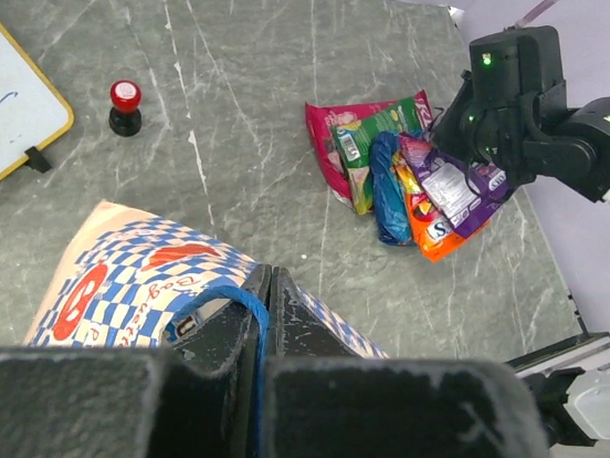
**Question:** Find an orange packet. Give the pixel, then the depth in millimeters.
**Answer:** (x=424, y=221), 600 mm

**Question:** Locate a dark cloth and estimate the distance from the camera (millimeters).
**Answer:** This image doesn't seem to have a dark cloth in it.

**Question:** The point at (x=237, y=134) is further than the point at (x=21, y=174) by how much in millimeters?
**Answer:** Around 128 mm.

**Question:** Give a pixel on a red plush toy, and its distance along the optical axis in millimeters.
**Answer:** I can't answer that: there isn't a red plush toy in the photo.

